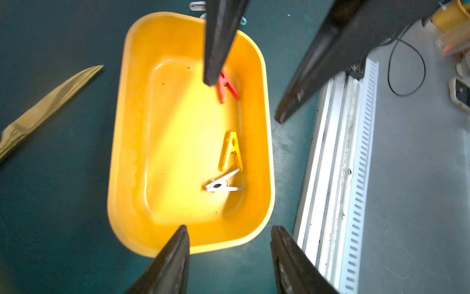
From the fingertips, how far forward (along the gripper axis) is the yellow clothespin, in cm? Leave out the unit.
15.2
To get my fingers lined up with the yellow clothespin, which way and how far do I move sideways, in cm?
left by 0.3
Need to align with the gold knife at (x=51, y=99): what's my horizontal and vertical correction, in cm?
left by 21.3 and up by 4.4
Along the gripper's pointing direction, would the gold knife lie beyond a 10 centimeters advance?
Yes
